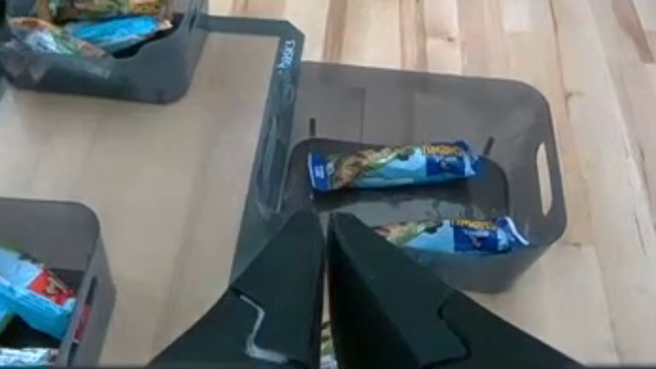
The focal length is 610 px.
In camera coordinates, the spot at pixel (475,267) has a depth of forty-three centimetres.
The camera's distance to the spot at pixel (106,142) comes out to fifty-one centimetres.
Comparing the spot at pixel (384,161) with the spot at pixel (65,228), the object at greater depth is the spot at pixel (384,161).
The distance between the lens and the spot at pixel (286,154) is fifty-one centimetres.
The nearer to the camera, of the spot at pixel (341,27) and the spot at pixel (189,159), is the spot at pixel (189,159).
